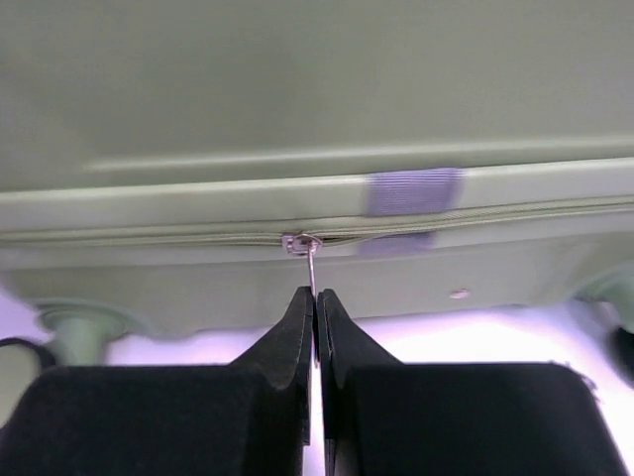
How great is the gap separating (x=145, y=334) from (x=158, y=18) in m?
0.195

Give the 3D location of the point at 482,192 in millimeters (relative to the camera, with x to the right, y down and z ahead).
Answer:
(57, -18, 141)

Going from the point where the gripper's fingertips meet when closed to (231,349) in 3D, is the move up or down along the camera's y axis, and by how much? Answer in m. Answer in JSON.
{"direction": "down", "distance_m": 0.045}

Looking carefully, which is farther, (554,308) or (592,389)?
(554,308)

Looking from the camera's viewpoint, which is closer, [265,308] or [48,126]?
[48,126]

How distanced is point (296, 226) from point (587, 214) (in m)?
0.119

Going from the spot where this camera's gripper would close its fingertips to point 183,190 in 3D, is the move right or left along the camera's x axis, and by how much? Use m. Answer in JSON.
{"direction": "left", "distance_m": 0.044}

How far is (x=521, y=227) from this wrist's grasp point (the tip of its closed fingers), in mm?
91

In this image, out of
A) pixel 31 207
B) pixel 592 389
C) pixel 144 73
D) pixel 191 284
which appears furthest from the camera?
pixel 191 284

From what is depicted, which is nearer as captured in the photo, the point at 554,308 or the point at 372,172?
the point at 372,172

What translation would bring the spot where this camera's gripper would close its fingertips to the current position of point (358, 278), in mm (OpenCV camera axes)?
(20, -4, 45)

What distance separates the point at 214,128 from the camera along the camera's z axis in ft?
0.379

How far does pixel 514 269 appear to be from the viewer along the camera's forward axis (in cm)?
20.8

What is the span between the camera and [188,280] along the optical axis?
0.187 m

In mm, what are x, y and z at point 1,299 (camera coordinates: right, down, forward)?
(-218, 38, 260)

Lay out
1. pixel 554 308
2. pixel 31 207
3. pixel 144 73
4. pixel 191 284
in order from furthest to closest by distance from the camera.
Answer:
pixel 554 308
pixel 191 284
pixel 31 207
pixel 144 73

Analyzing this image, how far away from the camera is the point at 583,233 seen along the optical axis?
0.176 m

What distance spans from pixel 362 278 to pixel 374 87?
10.4 centimetres

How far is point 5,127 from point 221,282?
10.6cm

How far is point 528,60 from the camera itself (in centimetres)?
10.8

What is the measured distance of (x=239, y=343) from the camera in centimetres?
24.5

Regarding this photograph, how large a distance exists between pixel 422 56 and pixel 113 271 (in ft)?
0.502

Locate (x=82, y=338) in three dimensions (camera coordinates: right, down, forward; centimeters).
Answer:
(-13.3, 5.3, 21.2)

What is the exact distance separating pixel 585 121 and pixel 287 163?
0.321 feet

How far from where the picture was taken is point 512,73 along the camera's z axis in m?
0.111

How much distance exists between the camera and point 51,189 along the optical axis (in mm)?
127

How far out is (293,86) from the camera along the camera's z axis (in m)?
0.108
